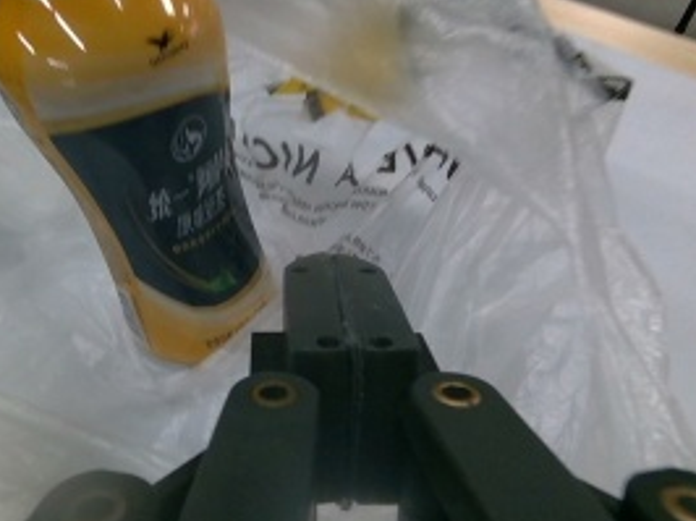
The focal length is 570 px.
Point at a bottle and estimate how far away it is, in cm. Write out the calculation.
Location: (137, 150)
Opposite edges: (66, 183), (228, 91)
Span in the image = √((228 − 66)² + (183 − 91)²) = 186 px
Actual span ≈ 5.2 cm
Distance = focal length × actual span / span in the image = 570 × 5.2 / 186 = 15.9 cm
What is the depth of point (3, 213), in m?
0.279
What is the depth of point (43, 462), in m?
0.200
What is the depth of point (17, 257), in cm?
26.3
